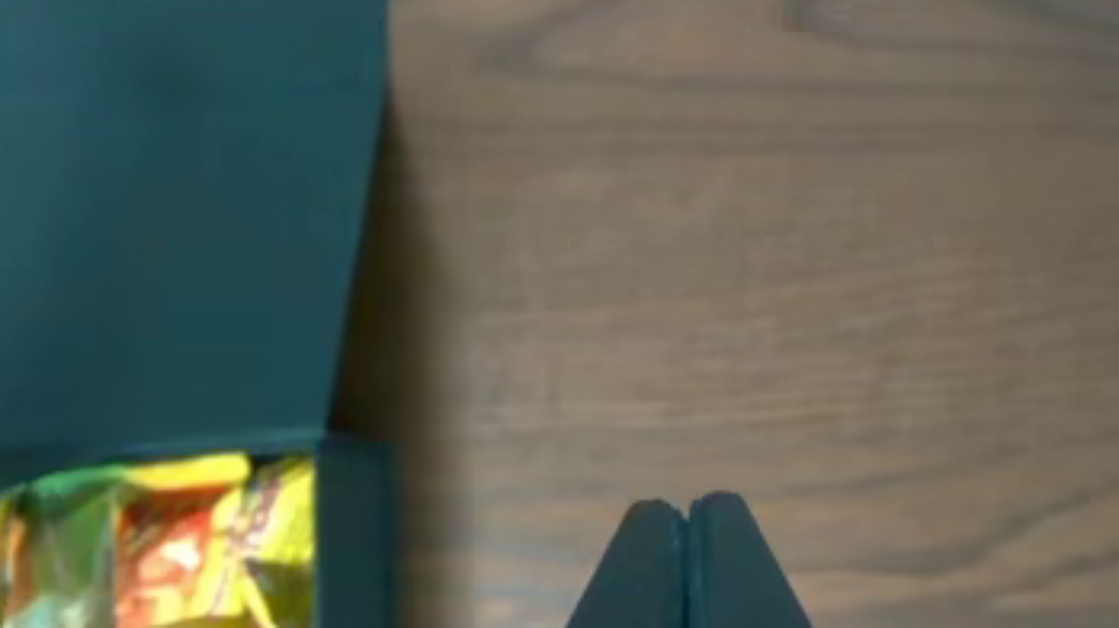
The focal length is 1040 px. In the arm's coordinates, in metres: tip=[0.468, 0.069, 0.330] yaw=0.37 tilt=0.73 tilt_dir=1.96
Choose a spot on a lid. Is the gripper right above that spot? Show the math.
Lid: at (91, 309)
Spot straight below the gripper: (691, 526)
Error right in the picture ≈ -0.225 m
Error up in the picture ≈ 0.076 m
Picture right, in the arm's axes = (cos(yaw), sin(yaw)) = (cos(0.37), sin(0.37)) = (0.932, 0.362)
Picture up, in the arm's axes = (-sin(yaw), cos(yaw)) = (-0.362, 0.932)
Move = error right × picture right + error up × picture up = -0.225 × (0.932, 0.362) + 0.076 × (-0.362, 0.932) = (-0.237, -0.011) m
Target = tip + move = (0.468, 0.069) + (-0.237, -0.011) = (0.231, 0.058) m
Distance to move = √((-0.237)² + (-0.011)²) = 0.237 m
Lined up (within 0.02 m)? 0.237 ≥ 0.02, so no
